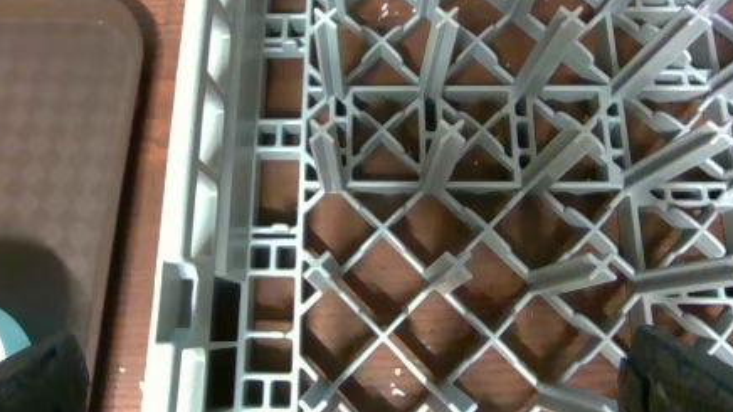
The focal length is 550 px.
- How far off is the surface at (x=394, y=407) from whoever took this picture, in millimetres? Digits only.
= 282
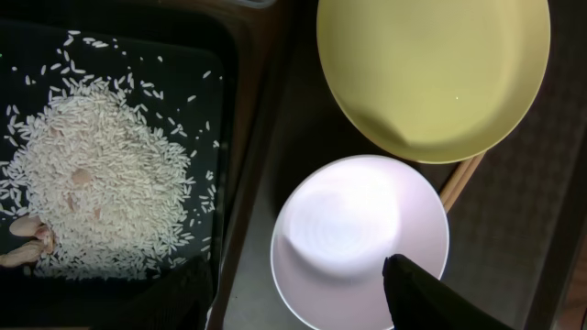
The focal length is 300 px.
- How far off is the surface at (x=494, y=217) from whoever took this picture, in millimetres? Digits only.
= 260
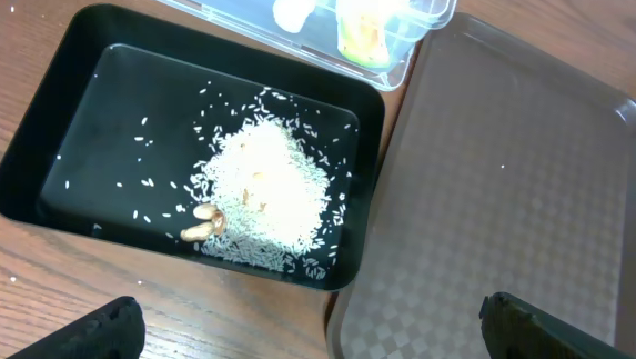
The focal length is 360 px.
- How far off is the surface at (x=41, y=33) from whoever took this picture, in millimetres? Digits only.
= 317
